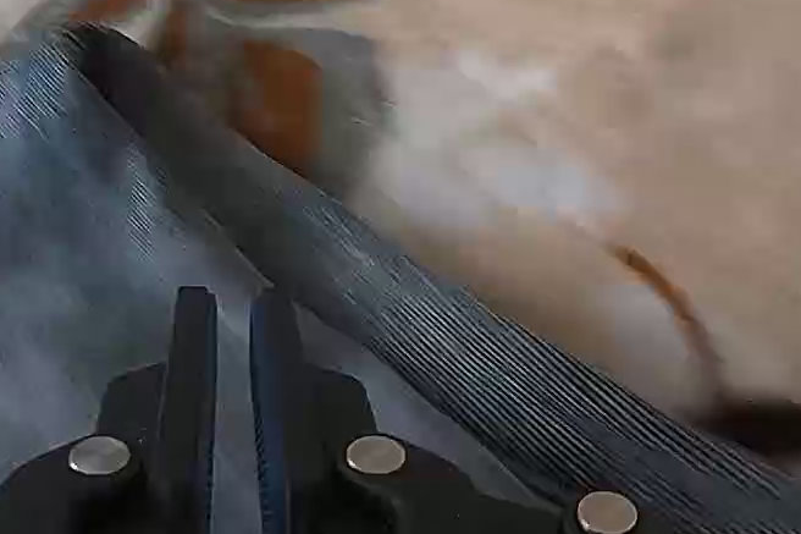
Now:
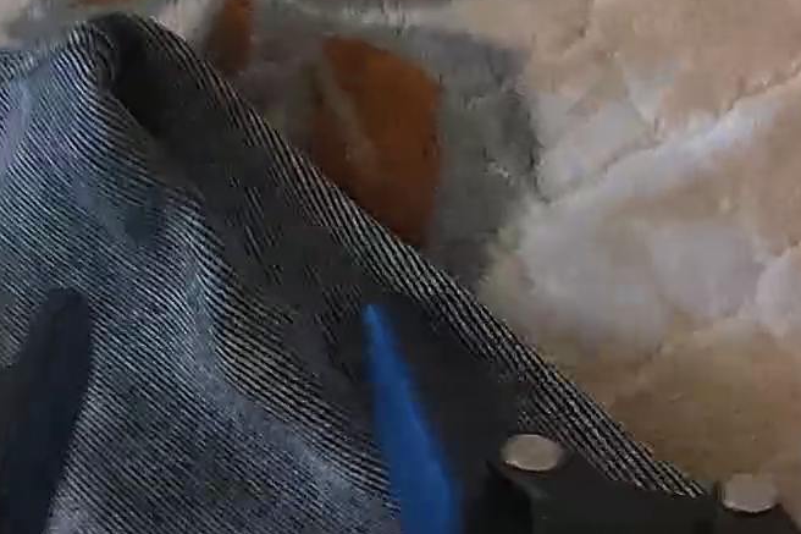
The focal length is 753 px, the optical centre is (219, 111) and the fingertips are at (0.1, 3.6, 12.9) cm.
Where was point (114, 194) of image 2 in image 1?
[86, 154]
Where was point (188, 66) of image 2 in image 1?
[139, 63]
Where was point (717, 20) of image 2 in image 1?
[528, 5]
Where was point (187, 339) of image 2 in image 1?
[142, 253]
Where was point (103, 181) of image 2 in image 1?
[77, 146]
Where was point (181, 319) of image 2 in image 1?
[137, 239]
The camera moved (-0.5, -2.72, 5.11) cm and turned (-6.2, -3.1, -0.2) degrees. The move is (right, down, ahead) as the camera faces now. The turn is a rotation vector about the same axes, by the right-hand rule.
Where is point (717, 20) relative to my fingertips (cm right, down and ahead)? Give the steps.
In image 1: (528, 5)
Lens distortion: too large to triangulate
Depth ≈ 11.2 cm
Right of the camera ≈ 8.9 cm
Down from the camera ≈ -1.6 cm
Offset = (right, down, depth) - fingertips = (8.9, -1.6, 11.2) - (0.1, 3.6, 12.9) = (8.8, -5.2, -1.7) cm
Is that point where the fingertips would close? no
